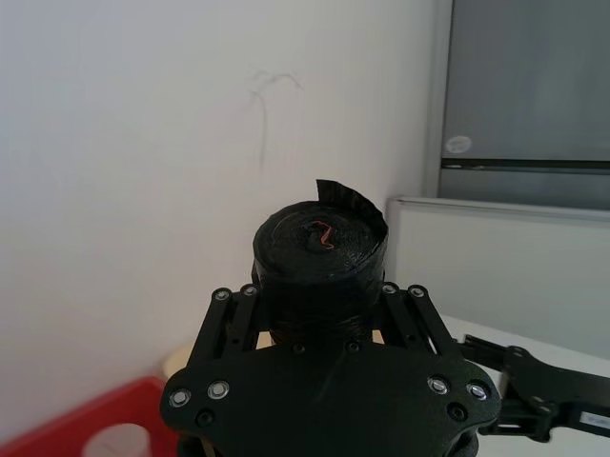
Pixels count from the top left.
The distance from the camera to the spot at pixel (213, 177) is 51.3 cm.
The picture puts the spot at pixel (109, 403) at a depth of 40.2 cm.
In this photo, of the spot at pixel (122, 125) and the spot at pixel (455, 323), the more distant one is the spot at pixel (455, 323).
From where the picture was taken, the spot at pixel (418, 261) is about 97.9 cm away.
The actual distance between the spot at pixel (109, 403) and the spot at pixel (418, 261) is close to 77.8 cm.
